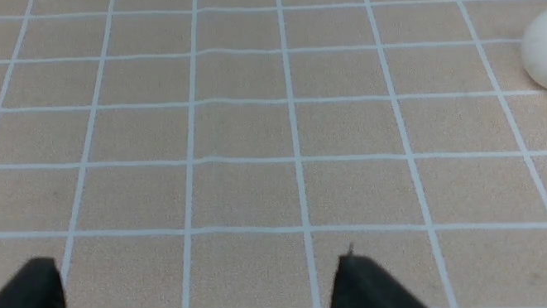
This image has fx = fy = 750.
the spot at pixel (106, 238) z-depth:
0.283 m
the spot at pixel (502, 181) vs the spot at pixel (315, 46) closest:
the spot at pixel (502, 181)
the spot at pixel (162, 140) camera distance:
0.323 m
